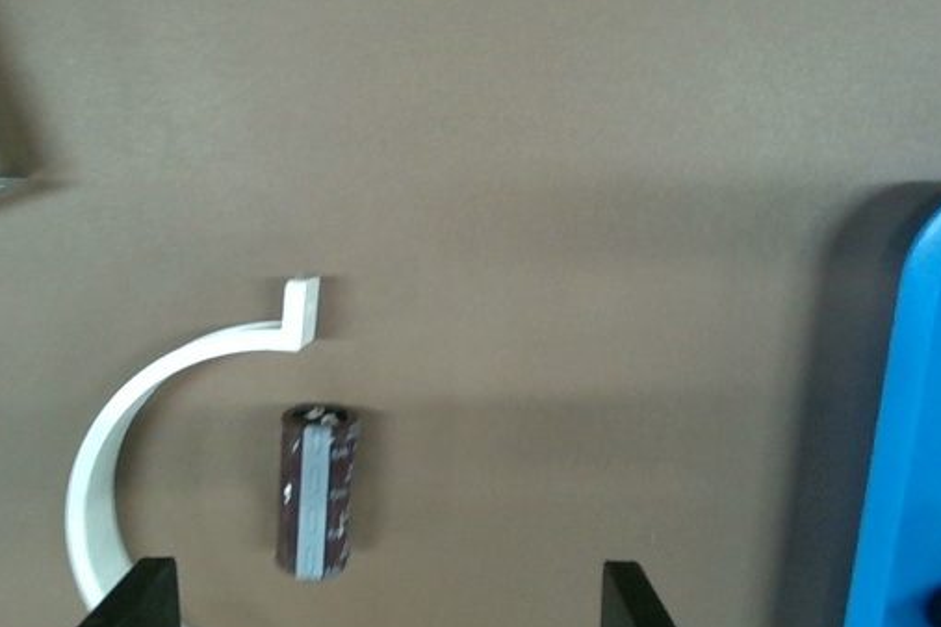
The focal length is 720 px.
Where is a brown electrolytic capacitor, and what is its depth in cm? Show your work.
Pixel: (320, 492)
Edges: (315, 579), (321, 405)
Span in pixels = sqrt((321 - 315)^2 + (579 - 405)^2) = 174 px
True span: about 6.6 cm
Depth = focal length * true span / span in pixels = 720 * 6.6 / 174 = 27.3 cm
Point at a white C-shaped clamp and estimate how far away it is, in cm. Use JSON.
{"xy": [93, 488], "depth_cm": 27.9}
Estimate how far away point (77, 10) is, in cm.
25.7
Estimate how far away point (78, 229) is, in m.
0.274
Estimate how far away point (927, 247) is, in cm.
24.2
